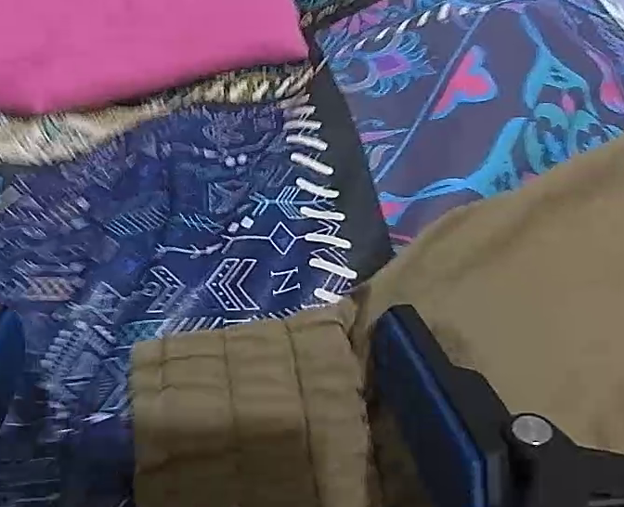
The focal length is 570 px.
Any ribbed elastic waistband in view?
yes
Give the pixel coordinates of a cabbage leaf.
not in the image
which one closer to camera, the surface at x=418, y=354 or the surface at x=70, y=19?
the surface at x=418, y=354
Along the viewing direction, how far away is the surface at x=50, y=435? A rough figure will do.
approximately 16 cm
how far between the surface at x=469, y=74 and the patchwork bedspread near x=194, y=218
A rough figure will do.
approximately 12 cm
